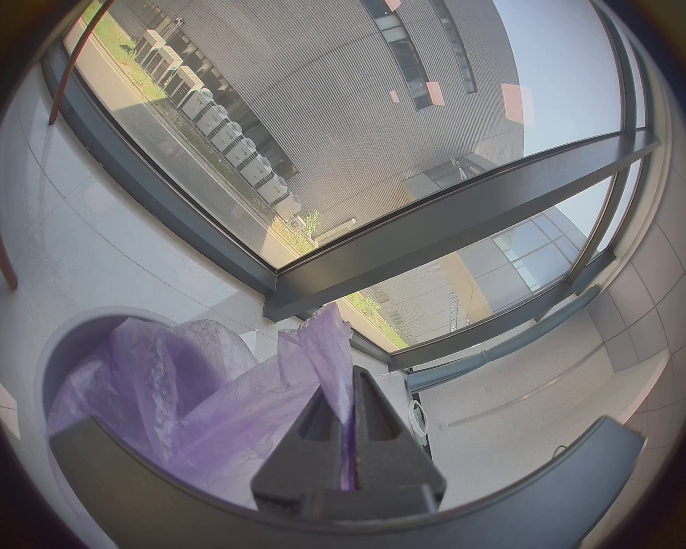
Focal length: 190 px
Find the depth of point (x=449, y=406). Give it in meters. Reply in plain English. Point (x=449, y=406) lies at roughly 1.976 meters from the camera.
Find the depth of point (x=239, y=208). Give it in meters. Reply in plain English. Point (x=239, y=208) lies at roughly 0.479 meters from the camera.
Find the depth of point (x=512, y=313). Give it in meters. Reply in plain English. Point (x=512, y=313) lies at roughly 1.306 meters from the camera.
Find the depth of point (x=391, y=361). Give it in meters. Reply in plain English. Point (x=391, y=361) lies at roughly 1.668 meters from the camera.
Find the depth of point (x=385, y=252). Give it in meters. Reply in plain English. Point (x=385, y=252) lies at roughly 0.468 meters from the camera.
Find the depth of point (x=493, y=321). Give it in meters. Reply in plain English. Point (x=493, y=321) lies at roughly 1.364 meters from the camera.
